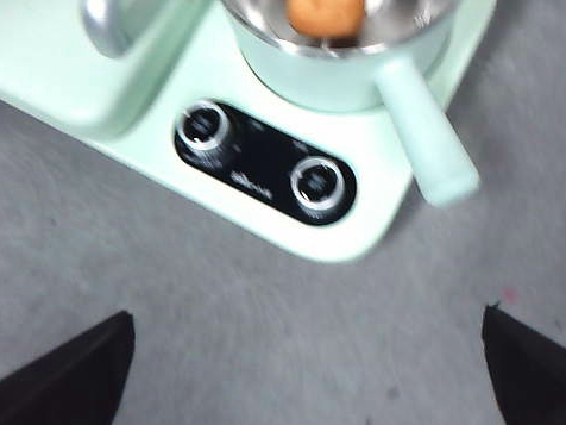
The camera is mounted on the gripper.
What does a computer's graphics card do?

It processes and renders the images shown on the screen.

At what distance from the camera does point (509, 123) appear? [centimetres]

Maybe 40.6cm.

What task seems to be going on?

It looks like a cooking task with the pot on the appliance, though the exact step isn't clear.

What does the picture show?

A pale green cooking appliance with two knobs and a handled pot holding an orange-brown item sits on a grey surface, with dark gripper fingers at the bottom edges.

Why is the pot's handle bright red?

The pot's handle isn't red; it is pale green.

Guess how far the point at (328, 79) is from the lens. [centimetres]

I'd say 30.9cm.

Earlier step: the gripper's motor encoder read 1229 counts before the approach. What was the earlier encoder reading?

1229 counts

